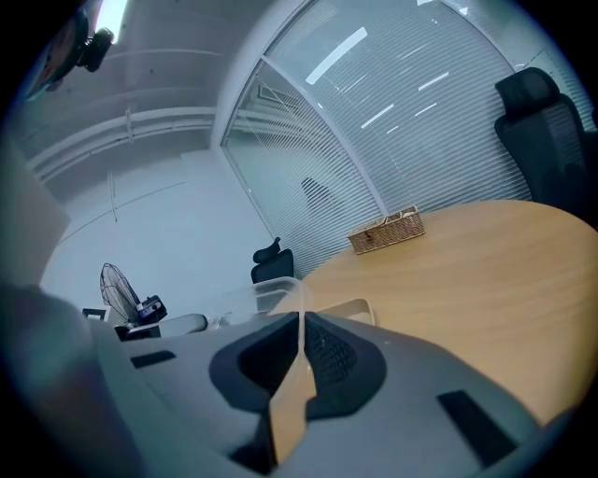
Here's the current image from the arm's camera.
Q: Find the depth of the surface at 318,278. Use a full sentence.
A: Looking through the camera, the surface at 318,278 is about 65.9cm away.
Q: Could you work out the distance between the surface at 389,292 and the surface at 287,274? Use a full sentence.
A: Measured in 3D, the distance from the surface at 389,292 to the surface at 287,274 is 85.9cm.
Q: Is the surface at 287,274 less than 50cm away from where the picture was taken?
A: no
